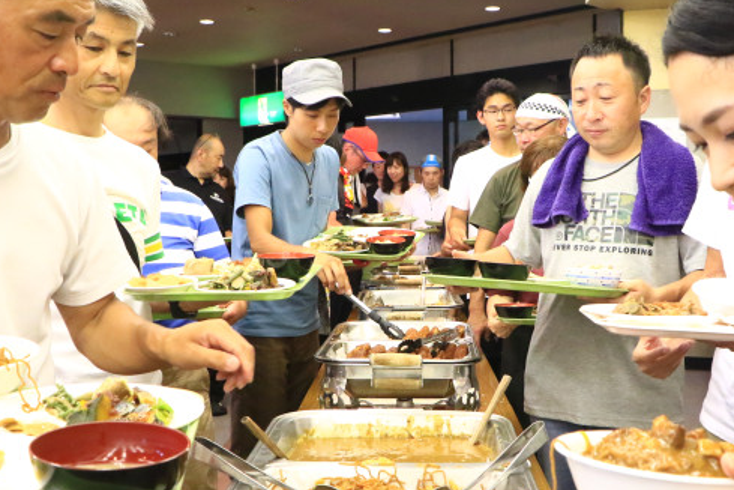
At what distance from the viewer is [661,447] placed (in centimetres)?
84

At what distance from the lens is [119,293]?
213cm

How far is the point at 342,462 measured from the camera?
5.28 ft

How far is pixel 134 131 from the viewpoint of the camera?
3721 millimetres

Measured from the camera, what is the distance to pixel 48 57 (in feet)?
4.53

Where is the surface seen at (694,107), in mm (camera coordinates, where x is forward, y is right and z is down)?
(983, 408, -171)

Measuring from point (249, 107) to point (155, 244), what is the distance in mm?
12308

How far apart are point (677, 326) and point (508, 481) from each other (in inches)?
16.9

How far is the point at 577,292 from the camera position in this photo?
209 cm

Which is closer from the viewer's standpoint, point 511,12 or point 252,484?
point 252,484

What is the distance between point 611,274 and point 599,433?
1.45 m

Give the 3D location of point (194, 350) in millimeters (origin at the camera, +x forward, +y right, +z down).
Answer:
(1461, -316, 195)

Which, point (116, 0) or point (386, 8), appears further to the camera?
point (386, 8)

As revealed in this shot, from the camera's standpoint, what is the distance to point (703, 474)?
2.63 ft

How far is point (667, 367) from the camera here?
1681mm

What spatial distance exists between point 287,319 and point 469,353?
102 cm

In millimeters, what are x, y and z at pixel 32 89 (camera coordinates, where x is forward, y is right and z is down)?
(1379, -565, -261)

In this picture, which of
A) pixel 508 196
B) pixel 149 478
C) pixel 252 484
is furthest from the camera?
pixel 508 196

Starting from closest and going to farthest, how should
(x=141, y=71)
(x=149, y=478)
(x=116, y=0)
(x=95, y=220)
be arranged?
(x=149, y=478) < (x=95, y=220) < (x=116, y=0) < (x=141, y=71)

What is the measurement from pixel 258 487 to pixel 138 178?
141cm

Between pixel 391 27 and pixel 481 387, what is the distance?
9289 mm

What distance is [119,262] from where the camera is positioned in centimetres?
171

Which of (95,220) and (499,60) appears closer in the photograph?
(95,220)
